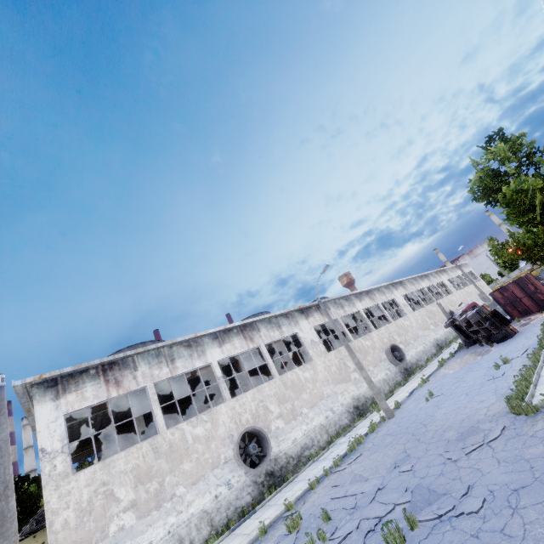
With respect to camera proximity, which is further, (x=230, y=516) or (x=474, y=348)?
(x=474, y=348)

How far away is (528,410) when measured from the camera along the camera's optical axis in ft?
27.8

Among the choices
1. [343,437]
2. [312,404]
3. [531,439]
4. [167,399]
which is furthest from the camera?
[167,399]

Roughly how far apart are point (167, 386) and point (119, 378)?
172 inches

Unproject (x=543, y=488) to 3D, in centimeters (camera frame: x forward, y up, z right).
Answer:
(555, -441, 554)

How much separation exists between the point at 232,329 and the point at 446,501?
15.4 meters

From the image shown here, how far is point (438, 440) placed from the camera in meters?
10.2

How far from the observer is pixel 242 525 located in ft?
42.2

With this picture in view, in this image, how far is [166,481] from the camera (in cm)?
1323

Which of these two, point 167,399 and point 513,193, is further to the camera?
point 167,399

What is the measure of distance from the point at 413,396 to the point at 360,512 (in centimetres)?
1277

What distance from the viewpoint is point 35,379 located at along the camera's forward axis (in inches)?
505

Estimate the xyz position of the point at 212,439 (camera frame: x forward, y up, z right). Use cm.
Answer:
(1526, -942, -336)

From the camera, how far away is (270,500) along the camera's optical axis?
14219 millimetres

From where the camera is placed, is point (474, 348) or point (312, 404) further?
point (474, 348)

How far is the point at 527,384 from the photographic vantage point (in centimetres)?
1019

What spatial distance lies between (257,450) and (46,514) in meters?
9.88

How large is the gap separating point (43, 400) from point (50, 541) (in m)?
5.41

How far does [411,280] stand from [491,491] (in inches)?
1504

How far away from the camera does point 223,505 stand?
1374cm

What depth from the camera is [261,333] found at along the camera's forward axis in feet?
70.0

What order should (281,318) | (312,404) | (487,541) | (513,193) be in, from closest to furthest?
(487,541) < (513,193) < (312,404) < (281,318)

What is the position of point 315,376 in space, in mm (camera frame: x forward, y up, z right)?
(21406, -8195, 3445)
